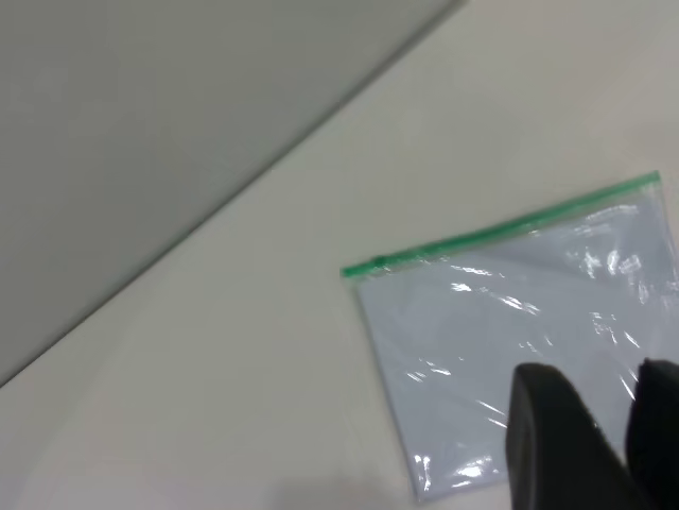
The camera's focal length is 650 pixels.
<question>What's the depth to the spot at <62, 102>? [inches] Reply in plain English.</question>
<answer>Relative to the camera, the spot at <62, 102> sits at a depth of 16.6 inches.</answer>
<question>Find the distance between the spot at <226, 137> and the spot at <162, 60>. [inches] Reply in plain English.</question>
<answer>The distance from the spot at <226, 137> to the spot at <162, 60> is 5.3 inches.</answer>
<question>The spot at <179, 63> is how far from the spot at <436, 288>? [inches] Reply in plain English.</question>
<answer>Straight-line distance, the spot at <436, 288> to the spot at <179, 63>: 12.9 inches.</answer>
